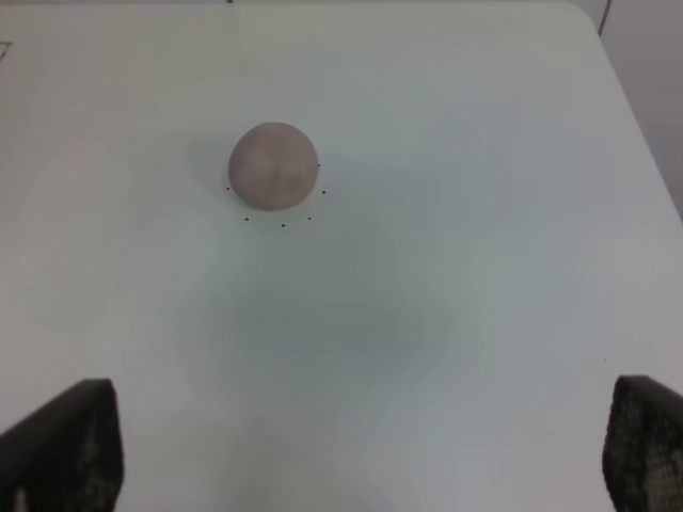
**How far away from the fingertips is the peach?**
The distance from the fingertips to the peach is 388 millimeters.

